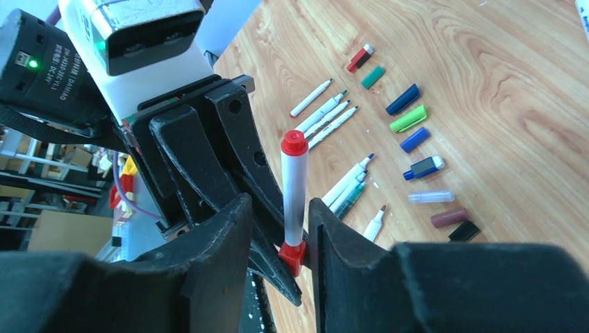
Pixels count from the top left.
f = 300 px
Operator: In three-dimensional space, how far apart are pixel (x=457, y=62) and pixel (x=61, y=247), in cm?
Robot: ~371.0 centimetres
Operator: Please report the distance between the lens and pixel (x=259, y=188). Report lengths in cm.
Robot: ~16.8 centimetres
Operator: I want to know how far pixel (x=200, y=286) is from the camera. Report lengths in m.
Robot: ~0.071 metres
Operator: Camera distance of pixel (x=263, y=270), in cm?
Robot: ~17.8 centimetres
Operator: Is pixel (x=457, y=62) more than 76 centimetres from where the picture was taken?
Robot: No
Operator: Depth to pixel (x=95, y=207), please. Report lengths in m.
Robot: ~4.061 metres
